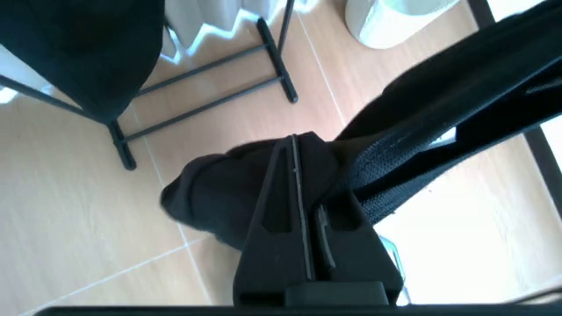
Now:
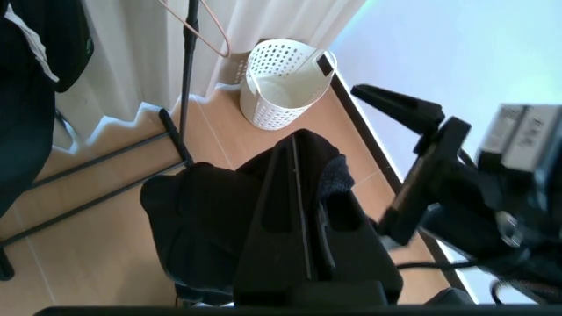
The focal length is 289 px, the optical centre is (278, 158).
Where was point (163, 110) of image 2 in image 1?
[261, 19]
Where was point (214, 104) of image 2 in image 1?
[316, 14]
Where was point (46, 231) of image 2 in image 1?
[158, 133]
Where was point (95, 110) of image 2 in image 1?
[196, 16]
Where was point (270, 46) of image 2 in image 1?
out of view
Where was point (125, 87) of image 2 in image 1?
out of view
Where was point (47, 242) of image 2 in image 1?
[159, 143]
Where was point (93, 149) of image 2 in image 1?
[194, 59]
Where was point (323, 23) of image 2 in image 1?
out of view
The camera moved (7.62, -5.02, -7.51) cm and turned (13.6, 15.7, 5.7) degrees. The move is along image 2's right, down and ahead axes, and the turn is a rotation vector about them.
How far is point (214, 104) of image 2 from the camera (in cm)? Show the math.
Same point in image 1: (316, 14)
Lens distortion: small
Without the rotation = (316, 14) rotated by (-13.6, -15.7, -5.7) degrees = (226, 92)
Shift in x = 226 - 214 = 12 px
Pixels from centre = 226 - 278 = -52 px
Depth = (focal length * move right - pixels from centre * move ahead) / shift = (289 * 7.62 - (-52) * (-7.51)) / 12 = (2202.18 - 390.52) / 12 = 1811.66 / 12 = 151.0 cm
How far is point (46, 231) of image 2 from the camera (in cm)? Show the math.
Same point in image 1: (158, 133)
Lens distortion: small
Without the rotation = (158, 133) rotated by (-13.6, -15.7, -5.7) degrees = (49, 223)
Shift in y = 223 - 231 = -8 px, too small to triangulate
Depth: about 109.2 cm
